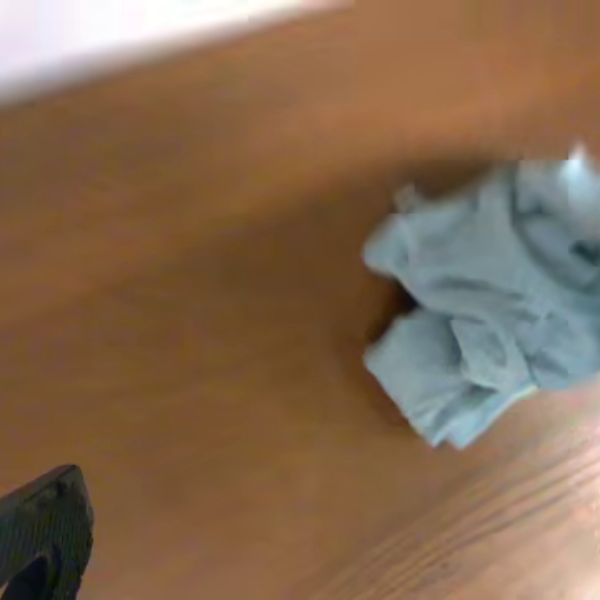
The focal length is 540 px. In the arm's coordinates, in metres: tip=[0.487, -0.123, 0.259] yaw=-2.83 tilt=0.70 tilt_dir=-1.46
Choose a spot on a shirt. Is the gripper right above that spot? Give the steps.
Shirt: pixel (514, 317)
Where the gripper would land: (284, 441)
Error right in the picture ≈ 0.136 m
Error up in the picture ≈ 0.078 m
Picture right, in the arm's axes = (cos(yaw), sin(yaw)) = (cos(-2.83), sin(-2.83)) = (-0.952, -0.307)
Picture up, in the arm's axes = (-sin(yaw), cos(yaw)) = (0.307, -0.952)
Move = error right * picture right + error up * picture up = 0.136 * (-0.952, -0.307) + 0.078 * (0.307, -0.952) = (-0.106, -0.116) m
New position = tip + move = (0.487, -0.123) + (-0.106, -0.116) = (0.381, -0.239) m
Distance to move = sqrt((-0.106)^2 + (-0.116)^2) = 0.157 m
Lined up (within 0.02 m)? 0.157 >= 0.02, so no
